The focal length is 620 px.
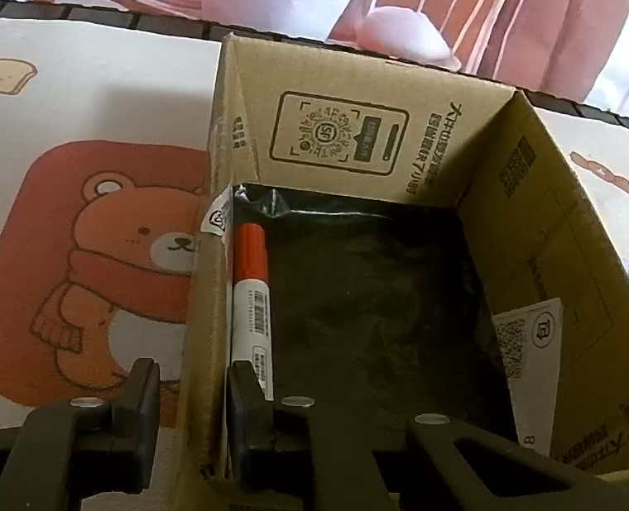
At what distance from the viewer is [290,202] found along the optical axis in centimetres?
32.2

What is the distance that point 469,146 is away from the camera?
1.018 feet

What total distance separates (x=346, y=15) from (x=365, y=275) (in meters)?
0.305

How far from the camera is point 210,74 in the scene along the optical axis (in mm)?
427

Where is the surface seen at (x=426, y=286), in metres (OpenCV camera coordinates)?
(0.056, 0.015, 0.304)

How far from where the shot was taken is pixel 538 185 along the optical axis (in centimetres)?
26.4

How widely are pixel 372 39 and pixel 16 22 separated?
1.014ft

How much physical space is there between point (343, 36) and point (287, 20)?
5.3cm

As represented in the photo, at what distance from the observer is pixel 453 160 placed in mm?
318

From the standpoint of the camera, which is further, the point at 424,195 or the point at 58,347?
the point at 424,195

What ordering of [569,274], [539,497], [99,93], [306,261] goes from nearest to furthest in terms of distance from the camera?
[539,497] < [569,274] < [306,261] < [99,93]

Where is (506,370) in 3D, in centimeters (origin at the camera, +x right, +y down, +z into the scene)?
(8.6, 5.1, 26.1)

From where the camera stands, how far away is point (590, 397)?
0.677 ft

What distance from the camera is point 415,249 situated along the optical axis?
0.323 metres

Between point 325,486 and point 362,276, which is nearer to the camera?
point 325,486

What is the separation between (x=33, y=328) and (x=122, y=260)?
0.058 meters

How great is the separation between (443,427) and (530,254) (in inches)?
7.47

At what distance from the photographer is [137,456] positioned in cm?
8.8

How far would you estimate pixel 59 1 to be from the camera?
479 mm

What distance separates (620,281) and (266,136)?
174mm

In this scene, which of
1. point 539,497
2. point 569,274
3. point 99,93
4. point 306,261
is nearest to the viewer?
point 539,497

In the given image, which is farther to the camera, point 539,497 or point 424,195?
point 424,195

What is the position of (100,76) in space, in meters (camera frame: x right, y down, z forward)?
(-0.146, -0.125, 0.397)
